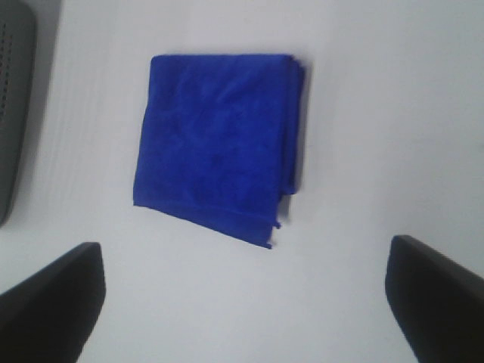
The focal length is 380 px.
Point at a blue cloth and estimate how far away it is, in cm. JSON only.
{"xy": [217, 156], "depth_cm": 37.0}
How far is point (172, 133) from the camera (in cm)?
39.5
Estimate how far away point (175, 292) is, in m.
0.393
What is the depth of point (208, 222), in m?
0.373
